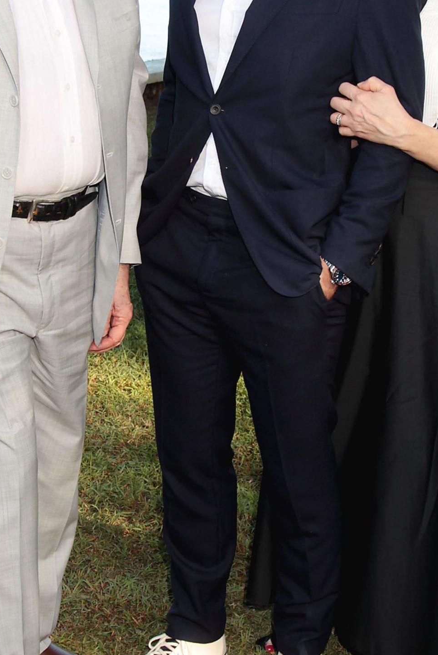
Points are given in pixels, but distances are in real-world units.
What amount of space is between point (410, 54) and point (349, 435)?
42.0 inches

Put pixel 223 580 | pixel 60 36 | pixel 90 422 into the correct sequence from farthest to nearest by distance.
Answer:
1. pixel 90 422
2. pixel 223 580
3. pixel 60 36

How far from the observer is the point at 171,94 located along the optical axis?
3.06 m

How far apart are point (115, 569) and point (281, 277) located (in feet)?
4.88

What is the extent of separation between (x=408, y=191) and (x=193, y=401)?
801 millimetres

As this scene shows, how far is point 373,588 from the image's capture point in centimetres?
311

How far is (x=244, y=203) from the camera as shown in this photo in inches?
109

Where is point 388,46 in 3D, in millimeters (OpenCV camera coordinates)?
(405, -670, 2683)

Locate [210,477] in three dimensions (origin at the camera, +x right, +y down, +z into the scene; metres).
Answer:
(-0.02, 0.41, 3.17)

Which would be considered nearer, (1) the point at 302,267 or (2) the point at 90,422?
(1) the point at 302,267

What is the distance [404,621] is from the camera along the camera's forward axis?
10.2ft

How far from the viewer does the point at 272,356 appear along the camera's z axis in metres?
2.85

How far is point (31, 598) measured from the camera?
9.14ft

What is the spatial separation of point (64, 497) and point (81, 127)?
103 cm

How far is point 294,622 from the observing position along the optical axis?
311cm

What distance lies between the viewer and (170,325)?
303 cm

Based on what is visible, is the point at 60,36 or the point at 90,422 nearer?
the point at 60,36

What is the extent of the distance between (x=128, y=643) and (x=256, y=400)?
963 millimetres

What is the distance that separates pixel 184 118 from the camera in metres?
2.89

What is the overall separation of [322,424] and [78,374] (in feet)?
2.11

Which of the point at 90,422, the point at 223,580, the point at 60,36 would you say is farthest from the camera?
the point at 90,422

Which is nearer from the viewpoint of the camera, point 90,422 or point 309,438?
point 309,438

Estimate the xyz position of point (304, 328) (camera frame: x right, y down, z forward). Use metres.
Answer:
(0.21, 0.00, 2.82)
